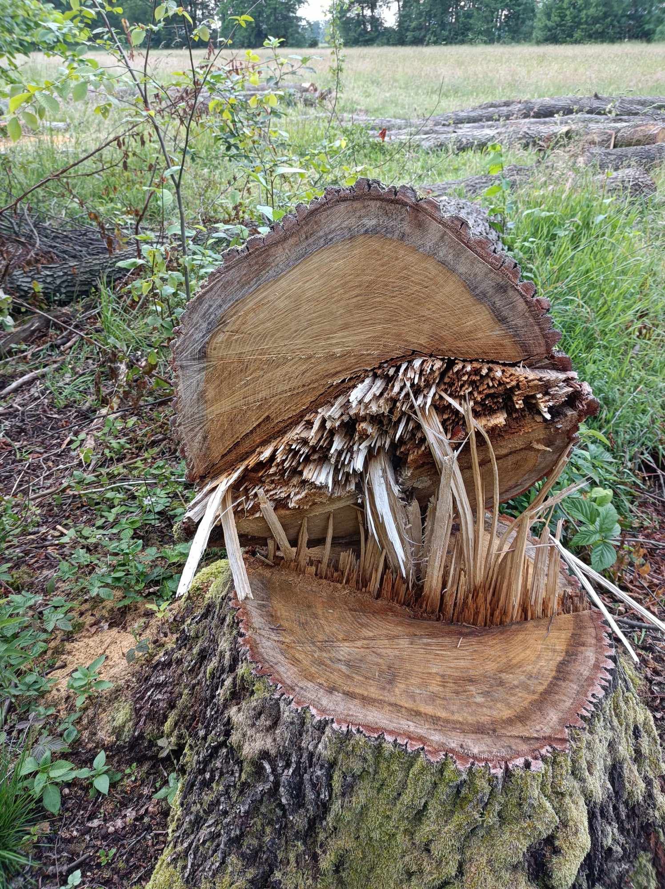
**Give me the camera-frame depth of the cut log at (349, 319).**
around 96.6 centimeters

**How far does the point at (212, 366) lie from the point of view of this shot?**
around 95.4 centimeters

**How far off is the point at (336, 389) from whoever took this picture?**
around 98.5 centimeters

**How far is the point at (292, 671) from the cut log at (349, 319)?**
around 50.7 centimeters

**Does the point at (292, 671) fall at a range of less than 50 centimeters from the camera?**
no

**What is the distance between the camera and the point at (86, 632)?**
around 127.9 centimeters

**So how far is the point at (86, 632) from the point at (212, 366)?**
around 66.1 centimeters

